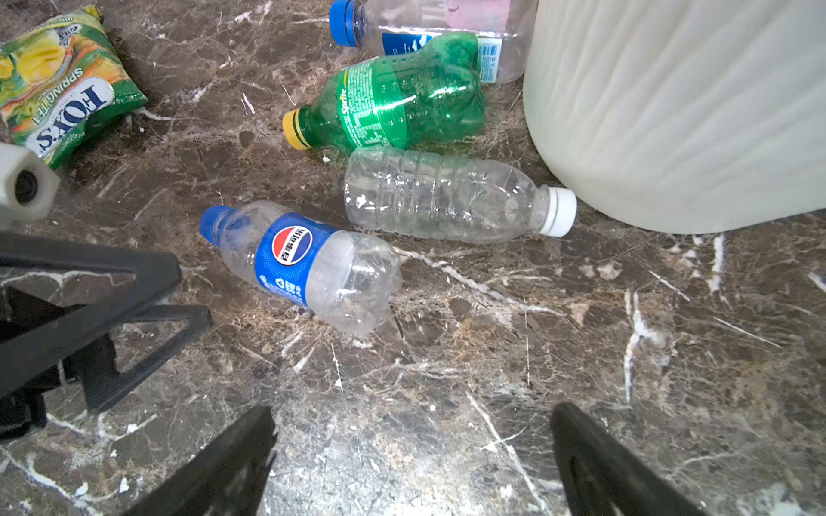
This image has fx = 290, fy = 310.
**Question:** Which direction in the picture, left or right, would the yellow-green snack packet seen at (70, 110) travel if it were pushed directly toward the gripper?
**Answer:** right

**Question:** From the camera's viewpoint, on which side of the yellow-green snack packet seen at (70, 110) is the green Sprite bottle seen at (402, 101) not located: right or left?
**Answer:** left

